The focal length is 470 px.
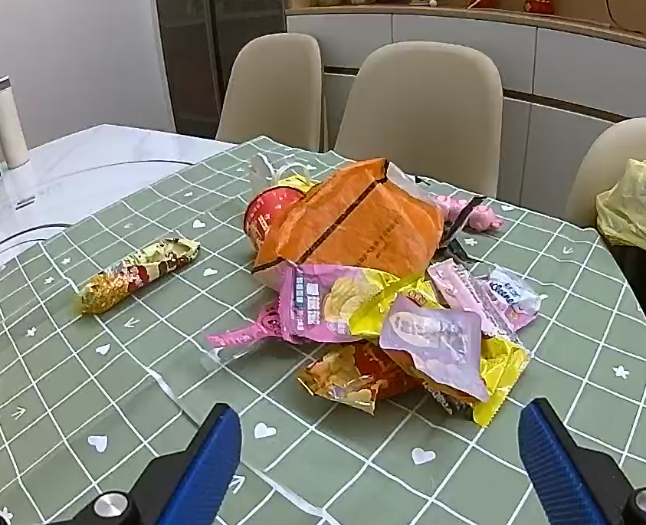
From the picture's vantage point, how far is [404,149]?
1.112 meters

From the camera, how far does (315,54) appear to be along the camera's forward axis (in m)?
1.329

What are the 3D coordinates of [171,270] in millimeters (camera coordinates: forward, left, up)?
(474, 159, -7)

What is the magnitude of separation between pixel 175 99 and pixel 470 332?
2.101 m

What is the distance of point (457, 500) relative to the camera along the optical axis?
9.67 inches

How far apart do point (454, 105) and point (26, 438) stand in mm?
1023

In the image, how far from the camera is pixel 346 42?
4.345 ft

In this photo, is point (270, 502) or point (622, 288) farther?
point (622, 288)

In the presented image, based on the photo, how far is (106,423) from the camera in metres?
0.316

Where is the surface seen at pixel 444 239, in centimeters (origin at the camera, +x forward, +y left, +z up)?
(45.4, -11.9, 2.4)

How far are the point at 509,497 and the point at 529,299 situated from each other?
0.587ft

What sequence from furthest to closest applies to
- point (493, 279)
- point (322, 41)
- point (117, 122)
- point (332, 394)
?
point (117, 122), point (322, 41), point (493, 279), point (332, 394)

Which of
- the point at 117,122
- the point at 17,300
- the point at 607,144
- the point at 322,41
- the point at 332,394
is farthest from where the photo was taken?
the point at 117,122

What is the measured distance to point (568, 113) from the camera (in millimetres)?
988

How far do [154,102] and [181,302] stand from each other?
1.949m

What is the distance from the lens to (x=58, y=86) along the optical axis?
1682 millimetres

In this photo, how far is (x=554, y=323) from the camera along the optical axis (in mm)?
363

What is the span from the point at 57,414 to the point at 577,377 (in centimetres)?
41.4

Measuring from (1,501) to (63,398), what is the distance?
10.6 centimetres

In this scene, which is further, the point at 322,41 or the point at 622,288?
the point at 322,41

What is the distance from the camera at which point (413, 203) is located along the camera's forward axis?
416mm

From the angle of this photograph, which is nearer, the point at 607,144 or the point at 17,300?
the point at 17,300

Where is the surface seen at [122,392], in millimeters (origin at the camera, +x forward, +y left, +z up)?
(341, 161, -100)
